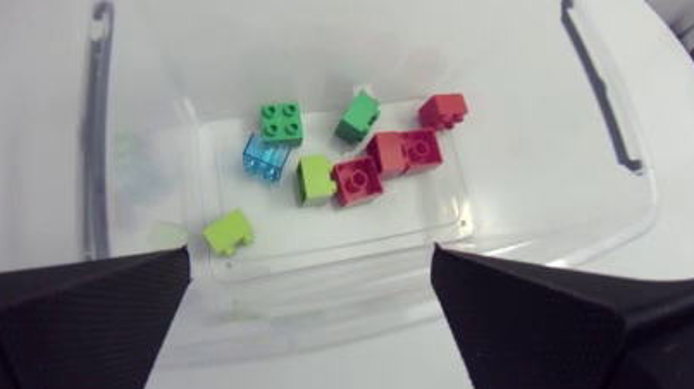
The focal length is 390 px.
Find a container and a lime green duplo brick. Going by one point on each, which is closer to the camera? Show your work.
Container: pixel (303, 11), depth ~ 20.8 cm
Lime green duplo brick: pixel (228, 231), depth ~ 26.2 cm
Depths: 20.8 < 26.2
Closer: container
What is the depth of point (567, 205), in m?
0.225
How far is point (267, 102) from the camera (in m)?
0.302
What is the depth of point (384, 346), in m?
0.279
